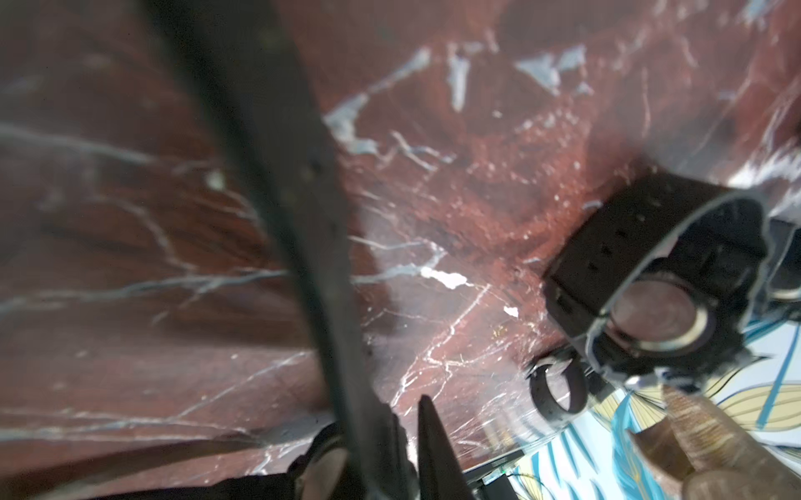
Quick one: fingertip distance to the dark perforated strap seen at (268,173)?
81 millimeters
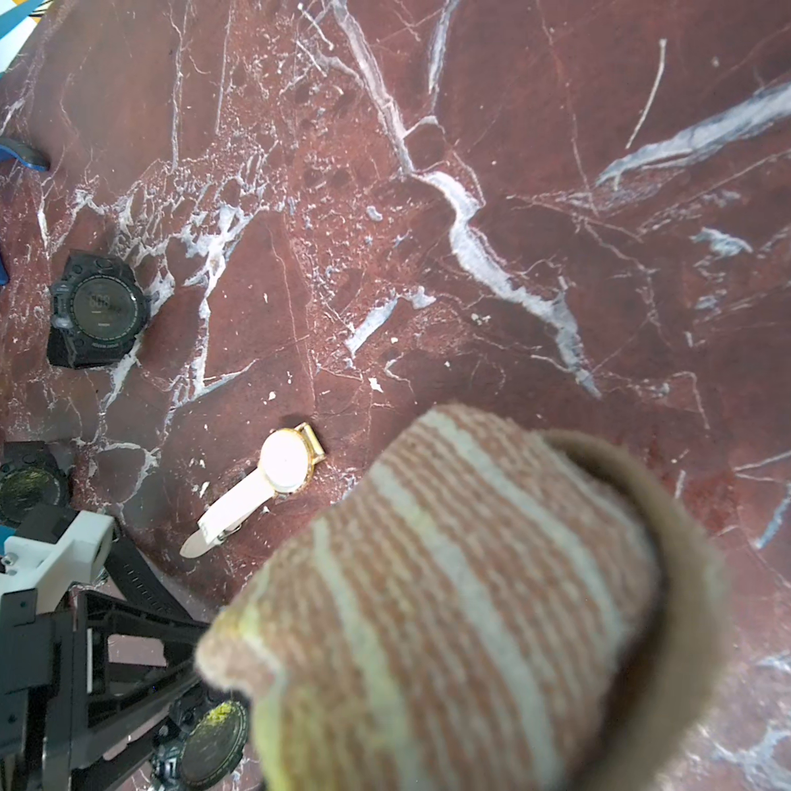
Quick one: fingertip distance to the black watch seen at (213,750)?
200 millimeters
